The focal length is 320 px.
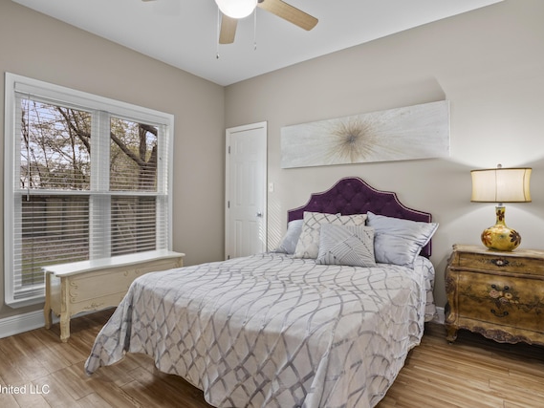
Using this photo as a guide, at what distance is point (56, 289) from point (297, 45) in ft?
10.7

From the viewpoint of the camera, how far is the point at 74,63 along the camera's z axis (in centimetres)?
309

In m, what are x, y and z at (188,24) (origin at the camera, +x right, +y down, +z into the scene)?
(-0.78, -1.69, 3.02)

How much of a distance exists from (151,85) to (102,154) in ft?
3.37

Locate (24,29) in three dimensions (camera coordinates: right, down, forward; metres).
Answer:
(-2.13, -1.51, 2.77)

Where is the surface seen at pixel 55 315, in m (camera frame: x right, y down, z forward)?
(-2.01, 1.04, 3.00)

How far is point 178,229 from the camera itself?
405 cm

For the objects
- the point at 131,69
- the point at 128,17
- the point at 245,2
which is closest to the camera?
the point at 245,2

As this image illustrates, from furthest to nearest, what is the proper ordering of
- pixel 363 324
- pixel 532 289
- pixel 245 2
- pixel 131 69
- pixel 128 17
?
pixel 131 69 → pixel 128 17 → pixel 532 289 → pixel 245 2 → pixel 363 324

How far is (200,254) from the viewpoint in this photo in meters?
4.33

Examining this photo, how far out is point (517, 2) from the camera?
2.63 meters

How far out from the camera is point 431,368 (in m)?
2.18

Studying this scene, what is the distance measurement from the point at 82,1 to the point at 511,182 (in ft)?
12.1

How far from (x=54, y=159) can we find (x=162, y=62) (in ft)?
5.53

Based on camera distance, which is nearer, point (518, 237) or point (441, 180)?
point (518, 237)

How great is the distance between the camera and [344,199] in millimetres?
3492

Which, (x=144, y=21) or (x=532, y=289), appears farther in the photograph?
(x=144, y=21)

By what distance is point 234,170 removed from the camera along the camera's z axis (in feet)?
14.9

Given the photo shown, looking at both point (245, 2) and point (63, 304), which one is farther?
point (63, 304)

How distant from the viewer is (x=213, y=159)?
4522 millimetres

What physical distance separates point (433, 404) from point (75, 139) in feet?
11.8

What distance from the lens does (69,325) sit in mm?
2733

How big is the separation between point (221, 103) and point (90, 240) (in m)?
2.54
